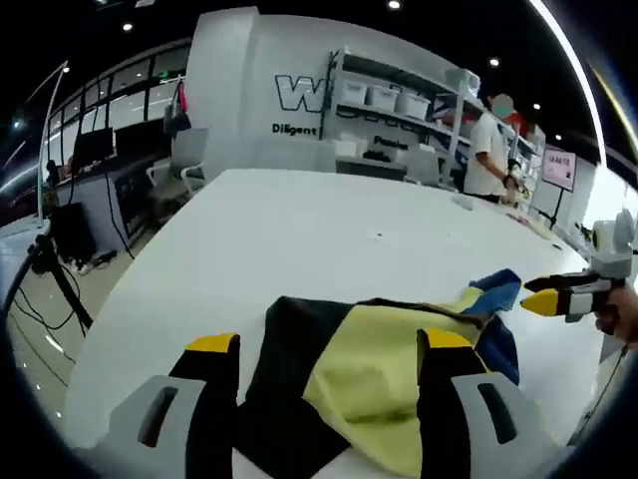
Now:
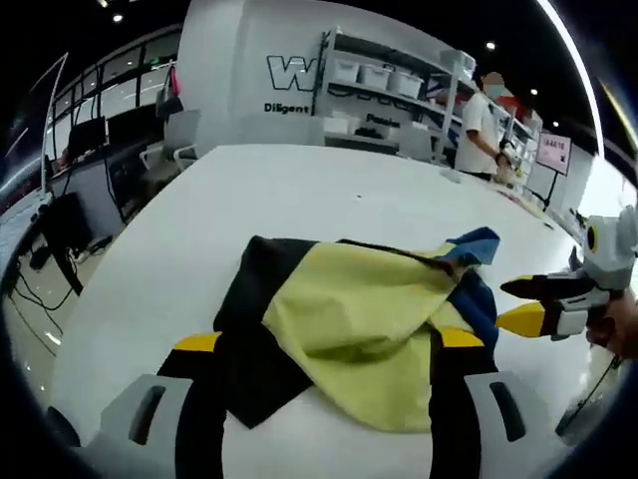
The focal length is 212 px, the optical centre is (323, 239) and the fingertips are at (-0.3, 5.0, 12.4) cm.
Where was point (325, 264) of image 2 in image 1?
[361, 330]
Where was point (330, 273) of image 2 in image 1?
[366, 339]
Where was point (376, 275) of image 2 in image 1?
[410, 336]
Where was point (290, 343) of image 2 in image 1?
[333, 416]
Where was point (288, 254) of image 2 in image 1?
[322, 320]
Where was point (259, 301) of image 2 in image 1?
[298, 376]
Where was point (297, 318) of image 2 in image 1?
[338, 390]
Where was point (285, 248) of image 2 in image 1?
[318, 314]
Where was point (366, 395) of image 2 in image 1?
[403, 449]
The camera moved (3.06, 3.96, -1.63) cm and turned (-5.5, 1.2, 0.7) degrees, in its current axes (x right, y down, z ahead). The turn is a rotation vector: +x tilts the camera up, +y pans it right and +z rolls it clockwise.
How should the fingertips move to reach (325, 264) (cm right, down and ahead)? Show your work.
In image 1: (361, 330)
Lens distortion: too large to triangulate
Estimated depth ≈ 20.0 cm
Right of the camera = (x - centre x) * depth / focal length = (325 - 323) * 20.0 / 212 = 0.2 cm
Down from the camera = (y - centre y) * depth / focal length = (264 - 239) * 20.0 / 212 = 2.4 cm
From the fingertips = (right, down, depth) - fingertips = (0.2, 2.4, 20.0) - (-0.3, 5.0, 12.4) = (0.5, -2.6, 7.6) cm
Between the fingers? no
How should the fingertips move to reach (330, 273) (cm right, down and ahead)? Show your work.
In image 1: (366, 339)
Lens distortion: too large to triangulate
Estimated depth ≈ 19.8 cm
Right of the camera = (x - centre x) * depth / focal length = (330 - 323) * 19.8 / 212 = 0.7 cm
Down from the camera = (y - centre y) * depth / focal length = (273 - 239) * 19.8 / 212 = 3.2 cm
From the fingertips = (right, down, depth) - fingertips = (0.7, 3.2, 19.8) - (-0.3, 5.0, 12.4) = (1.0, -1.8, 7.4) cm
Between the fingers? no
